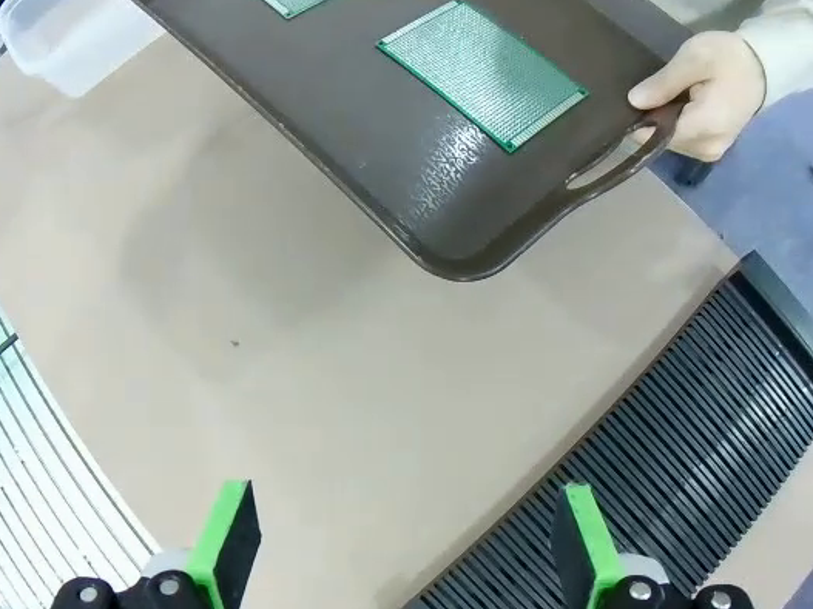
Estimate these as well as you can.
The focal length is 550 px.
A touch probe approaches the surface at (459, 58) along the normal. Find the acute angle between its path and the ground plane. 84 degrees
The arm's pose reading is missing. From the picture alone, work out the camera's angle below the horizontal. 76 degrees
